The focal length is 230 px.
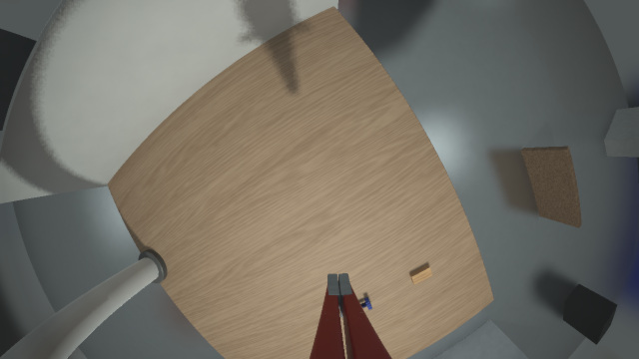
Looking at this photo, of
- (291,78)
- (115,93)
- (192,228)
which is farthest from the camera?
(192,228)

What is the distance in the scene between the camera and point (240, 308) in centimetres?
46.1

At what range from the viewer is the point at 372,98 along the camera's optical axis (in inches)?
16.49

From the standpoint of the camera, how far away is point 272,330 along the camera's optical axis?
1.522 ft

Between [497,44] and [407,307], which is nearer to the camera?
[407,307]

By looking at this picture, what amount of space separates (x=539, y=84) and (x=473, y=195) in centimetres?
107.9

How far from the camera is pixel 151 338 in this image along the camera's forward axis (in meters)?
1.254

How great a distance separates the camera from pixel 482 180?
1.101 m

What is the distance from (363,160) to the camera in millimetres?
429

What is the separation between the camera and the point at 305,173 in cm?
43.3

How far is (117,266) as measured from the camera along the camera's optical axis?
1.203m

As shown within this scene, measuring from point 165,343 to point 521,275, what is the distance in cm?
284.1

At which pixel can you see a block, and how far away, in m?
(420, 274), 0.429 m

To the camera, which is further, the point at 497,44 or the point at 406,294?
the point at 497,44

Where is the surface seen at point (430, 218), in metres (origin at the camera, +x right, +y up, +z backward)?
(0.230, -0.081, -0.435)

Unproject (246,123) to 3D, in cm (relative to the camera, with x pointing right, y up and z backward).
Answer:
(-14.4, 11.0, -42.7)

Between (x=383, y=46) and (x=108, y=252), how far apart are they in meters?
2.365

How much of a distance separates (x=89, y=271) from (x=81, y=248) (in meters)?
0.223
